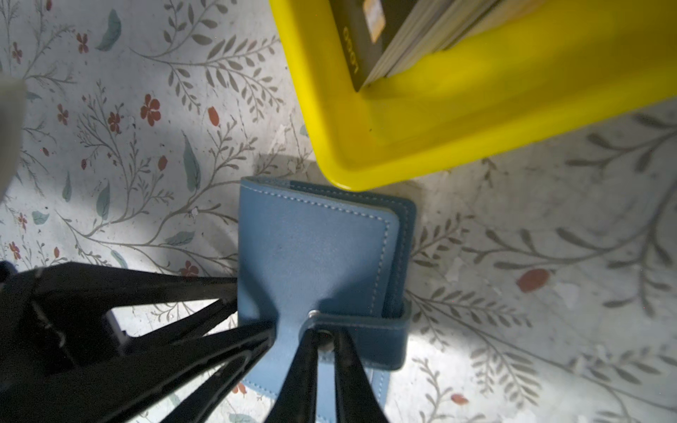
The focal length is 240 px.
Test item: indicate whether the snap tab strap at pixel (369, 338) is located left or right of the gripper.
right
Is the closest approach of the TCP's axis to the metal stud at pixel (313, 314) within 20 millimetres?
yep
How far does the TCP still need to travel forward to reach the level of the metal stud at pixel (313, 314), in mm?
8 millimetres
